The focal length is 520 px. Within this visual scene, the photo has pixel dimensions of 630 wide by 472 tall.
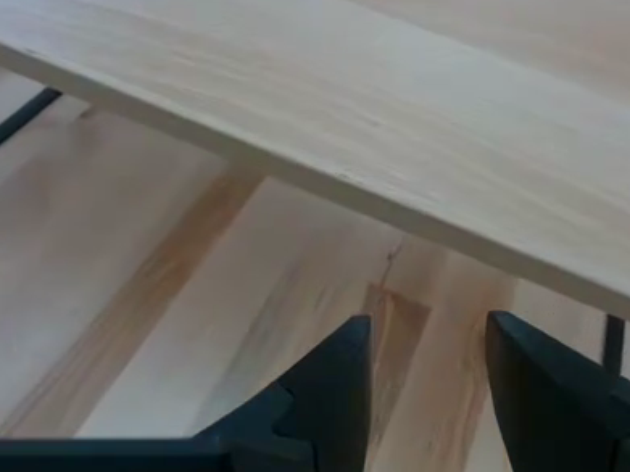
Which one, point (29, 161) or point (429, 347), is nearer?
point (429, 347)

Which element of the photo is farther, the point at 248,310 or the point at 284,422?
the point at 248,310

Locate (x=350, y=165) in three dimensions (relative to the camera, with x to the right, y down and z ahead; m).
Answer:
(0.011, -0.022, 0.163)

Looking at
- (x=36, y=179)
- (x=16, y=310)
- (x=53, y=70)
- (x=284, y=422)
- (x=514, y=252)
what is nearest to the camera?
(x=284, y=422)

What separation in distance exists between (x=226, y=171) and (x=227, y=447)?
324 millimetres

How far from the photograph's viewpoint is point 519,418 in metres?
0.082

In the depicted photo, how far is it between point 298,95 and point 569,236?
9.9cm

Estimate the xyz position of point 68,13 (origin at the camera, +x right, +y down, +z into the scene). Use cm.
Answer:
(-8.5, -7.8, 19.4)

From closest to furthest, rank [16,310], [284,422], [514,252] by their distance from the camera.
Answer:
[284,422]
[514,252]
[16,310]

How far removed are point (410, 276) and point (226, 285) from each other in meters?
0.108

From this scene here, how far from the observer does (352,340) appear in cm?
9.0

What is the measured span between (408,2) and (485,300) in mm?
176

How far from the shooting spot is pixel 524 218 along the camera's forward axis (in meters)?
0.156

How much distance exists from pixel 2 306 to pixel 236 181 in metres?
0.144

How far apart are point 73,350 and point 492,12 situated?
0.257 m

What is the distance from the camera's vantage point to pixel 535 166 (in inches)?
6.66

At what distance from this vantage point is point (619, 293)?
5.63 inches

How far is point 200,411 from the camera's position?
0.262 meters

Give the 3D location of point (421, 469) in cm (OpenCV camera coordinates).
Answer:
(5.3, 11.5, 25.1)

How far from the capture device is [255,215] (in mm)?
333

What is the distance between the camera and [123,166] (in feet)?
1.137

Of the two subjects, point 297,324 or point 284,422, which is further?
point 297,324

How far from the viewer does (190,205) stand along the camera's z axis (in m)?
0.333
